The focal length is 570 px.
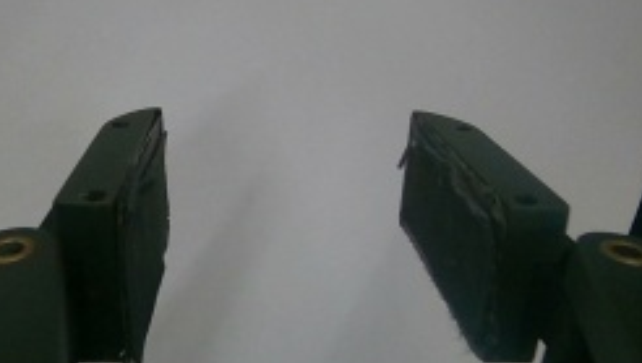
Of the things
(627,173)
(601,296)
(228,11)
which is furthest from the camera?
(627,173)

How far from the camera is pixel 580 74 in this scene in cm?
21.9

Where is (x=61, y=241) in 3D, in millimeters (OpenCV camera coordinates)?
(-37, 9, 76)

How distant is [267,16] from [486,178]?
0.120 meters

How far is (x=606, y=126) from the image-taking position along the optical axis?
215 millimetres

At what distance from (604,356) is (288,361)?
103 millimetres

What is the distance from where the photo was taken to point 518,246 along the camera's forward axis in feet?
0.268

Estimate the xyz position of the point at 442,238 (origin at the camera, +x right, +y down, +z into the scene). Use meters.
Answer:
(0.020, 0.010, 0.100)

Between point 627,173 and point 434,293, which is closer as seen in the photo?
point 434,293

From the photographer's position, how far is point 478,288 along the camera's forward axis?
0.288 feet

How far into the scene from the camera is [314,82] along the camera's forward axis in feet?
0.605

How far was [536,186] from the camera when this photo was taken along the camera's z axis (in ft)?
0.286

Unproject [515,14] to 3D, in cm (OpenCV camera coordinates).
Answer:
(7.1, -6.2, 21.9)

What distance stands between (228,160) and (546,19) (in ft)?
0.446

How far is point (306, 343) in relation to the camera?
15.9 centimetres

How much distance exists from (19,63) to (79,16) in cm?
2.4

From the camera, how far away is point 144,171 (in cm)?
9.2

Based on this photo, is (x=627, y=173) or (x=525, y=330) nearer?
(x=525, y=330)

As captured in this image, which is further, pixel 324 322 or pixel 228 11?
pixel 228 11

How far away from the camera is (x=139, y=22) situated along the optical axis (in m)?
0.172

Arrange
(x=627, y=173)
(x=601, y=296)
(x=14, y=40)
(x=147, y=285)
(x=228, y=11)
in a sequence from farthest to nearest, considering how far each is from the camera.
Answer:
1. (x=627, y=173)
2. (x=228, y=11)
3. (x=14, y=40)
4. (x=147, y=285)
5. (x=601, y=296)

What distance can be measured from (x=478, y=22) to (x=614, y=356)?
6.64 inches

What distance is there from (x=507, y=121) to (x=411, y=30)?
1.80 inches
